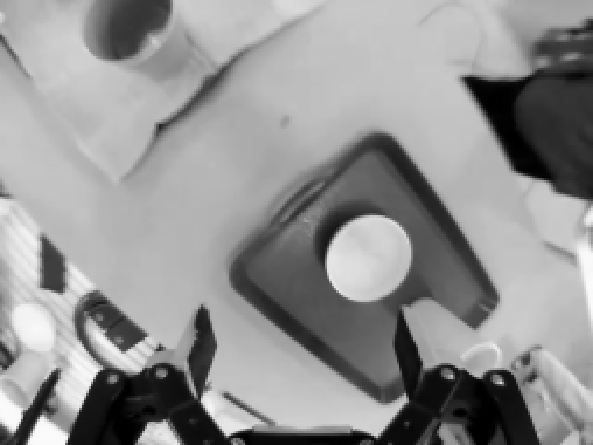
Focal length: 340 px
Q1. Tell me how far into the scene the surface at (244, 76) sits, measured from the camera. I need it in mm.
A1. 388

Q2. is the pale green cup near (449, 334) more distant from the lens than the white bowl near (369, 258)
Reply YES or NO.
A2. NO.

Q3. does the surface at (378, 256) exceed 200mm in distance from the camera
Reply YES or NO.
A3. YES.

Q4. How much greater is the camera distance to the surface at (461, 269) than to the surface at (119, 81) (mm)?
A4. 156

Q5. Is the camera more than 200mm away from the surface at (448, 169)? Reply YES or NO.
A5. YES.

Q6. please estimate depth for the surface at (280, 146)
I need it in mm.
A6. 419

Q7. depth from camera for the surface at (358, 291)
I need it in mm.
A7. 437

